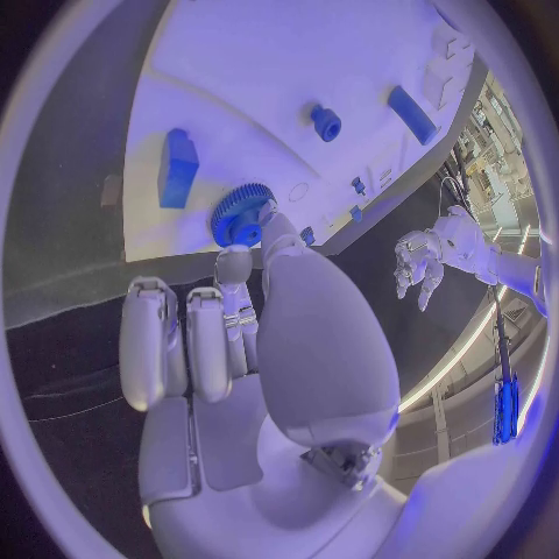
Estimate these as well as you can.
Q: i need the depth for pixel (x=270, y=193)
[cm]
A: 11.9 cm
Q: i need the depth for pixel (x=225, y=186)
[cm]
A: 9.9 cm
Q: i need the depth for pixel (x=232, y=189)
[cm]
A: 10.5 cm
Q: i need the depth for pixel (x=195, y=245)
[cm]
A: 13.3 cm
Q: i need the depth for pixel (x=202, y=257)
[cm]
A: 16.9 cm
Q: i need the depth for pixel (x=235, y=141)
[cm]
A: 7.5 cm
